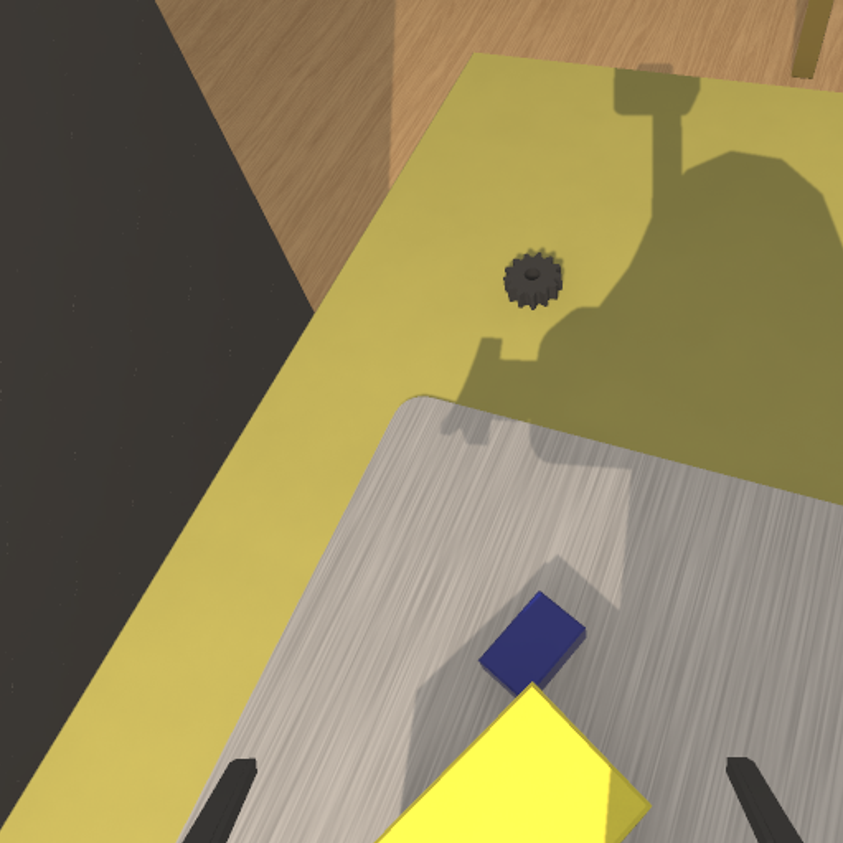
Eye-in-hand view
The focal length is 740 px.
Prompt: Tell me the sideways offset of the gear relative to the end effector. Use a full sentence.
Response: The sideways correction needed to align the end effector with the gear is 2.5 cm to the right.

Prompt: Tell me the sideways offset of the block at pixel <533, 645> relative to the end effector. Use a full sentence.
Response: The sideways correction needed to align the end effector with the block at pixel <533, 645> is 1.8 cm to the right.

Prompt: Tell me the sideways offset of the block at pixel <510, 812> relative to the end effector. Use a full sentence.
Response: The sideways correction needed to align the end effector with the block at pixel <510, 812> is 0.7 cm to the right.

Prompt: Tell me the sideways offset of the spot at <200, 569> relative to the end effector. Use a full sentence.
Response: The sideways correction needed to align the end effector with the spot at <200, 569> is 14.2 cm to the left.

Prompt: Tell me the sideways offset of the spot at <601, 487> relative to the end effector. Use a full sentence.
Response: The sideways correction needed to align the end effector with the spot at <601, 487> is 5.4 cm to the right.

Prompt: In the gripper's frame, where vertically is the block at pixel <510, 812> compared with the gripper's line of pointing? Use a full sentence.
Response: The TCP, moving up or down in the tool frame to center on the block at pixel <510, 812>, needs to go 5.8 cm down.

